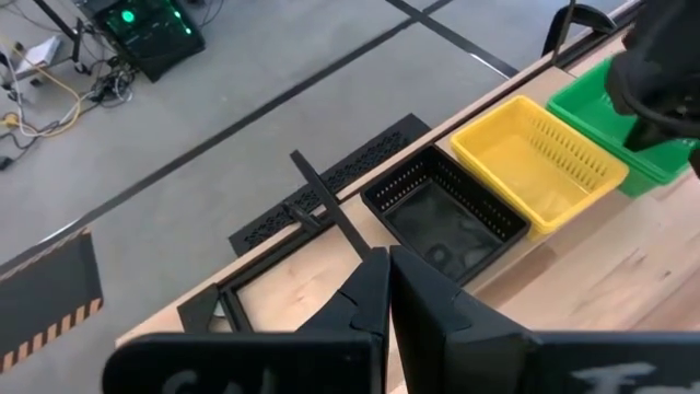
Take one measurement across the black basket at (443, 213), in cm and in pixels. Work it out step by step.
Physical span ≈ 16.5 cm
Opposite edges: (388, 170), (497, 257)
Apparent span = √((497 - 388)² + (257 - 170)²) = 139 px
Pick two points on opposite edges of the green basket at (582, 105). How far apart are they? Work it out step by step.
Physical span ≈ 15.9 cm
Opposite edges: (574, 82), (672, 181)
Apparent span = √((672 - 574)² + (181 - 82)²) = 139 px
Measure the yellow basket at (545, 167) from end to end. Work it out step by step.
Physical span ≈ 15.8 cm
Opposite edges: (493, 111), (585, 208)
Apparent span = √((585 - 493)² + (208 - 111)²) = 134 px
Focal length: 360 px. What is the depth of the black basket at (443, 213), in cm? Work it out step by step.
Distance = focal length × physical span / apparent span = 360 × 16.5 / 139 = 42.7 cm
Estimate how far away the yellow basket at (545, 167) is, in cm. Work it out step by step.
Distance = focal length × physical span / apparent span = 360 × 15.8 / 134 = 42.4 cm
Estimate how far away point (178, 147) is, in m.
2.004
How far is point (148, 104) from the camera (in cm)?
227.8
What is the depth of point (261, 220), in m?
0.917
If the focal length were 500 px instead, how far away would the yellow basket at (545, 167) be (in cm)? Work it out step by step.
Distance = focal length × physical span / apparent span = 500 × 15.8 / 134 = 59.0 cm
